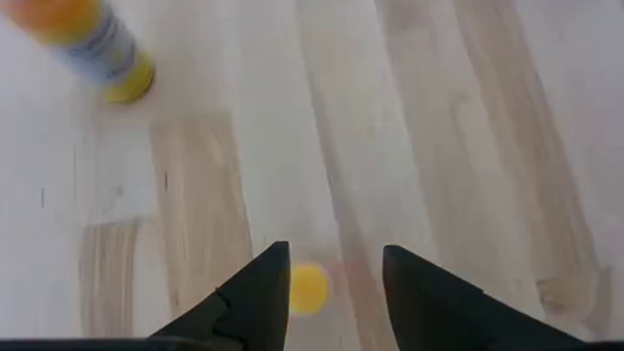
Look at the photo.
- Looking at the wrist feed, should the fingers be moved up or down to point at the orange-yellow bottle located at <77, 31>?
- Up
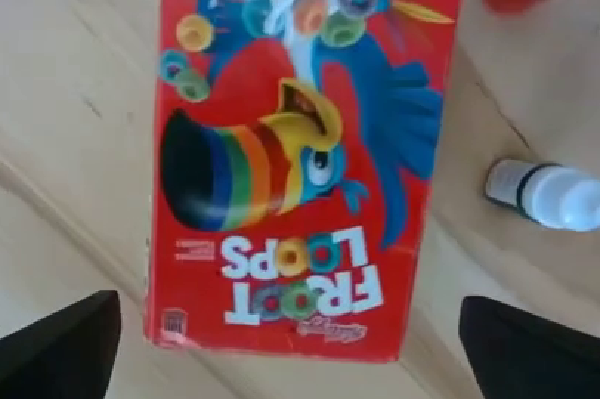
- Looking at the wrist feed, should the fingers be moved up or down to point at the red cereal box located at <299, 151>?
- Up
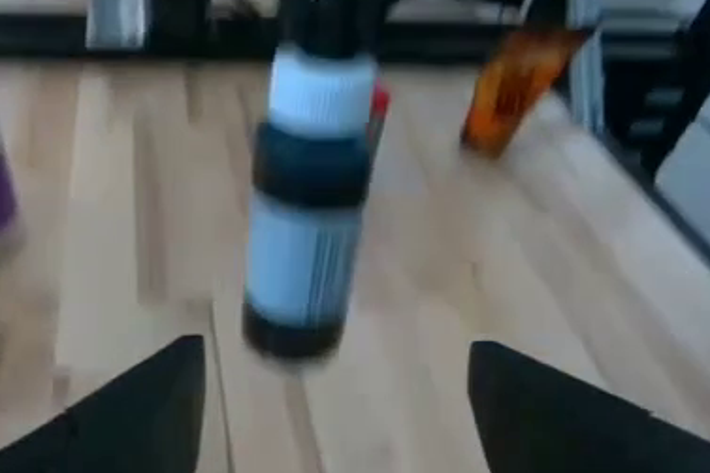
- Looking at the wrist feed, should the fingers be moved up or down to point at the white cap located at <321, 95>?
- Up
